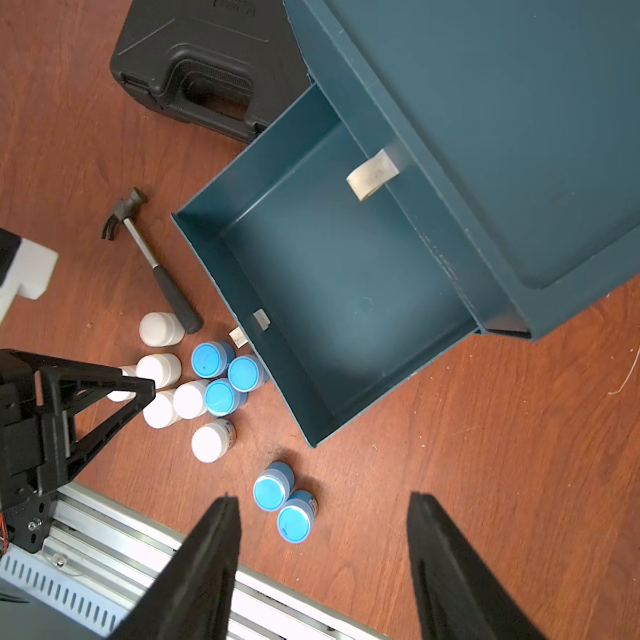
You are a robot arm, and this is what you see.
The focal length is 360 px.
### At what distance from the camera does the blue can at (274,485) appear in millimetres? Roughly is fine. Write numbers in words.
Three hundred forty-three millimetres

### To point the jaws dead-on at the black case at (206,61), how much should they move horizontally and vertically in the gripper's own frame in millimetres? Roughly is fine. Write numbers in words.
Left: one hundred seventeen millimetres, up: one hundred thirty-seven millimetres

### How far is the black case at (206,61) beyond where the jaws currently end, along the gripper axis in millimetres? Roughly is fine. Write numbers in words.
Three hundred thirty-one millimetres

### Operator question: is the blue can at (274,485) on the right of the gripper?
No

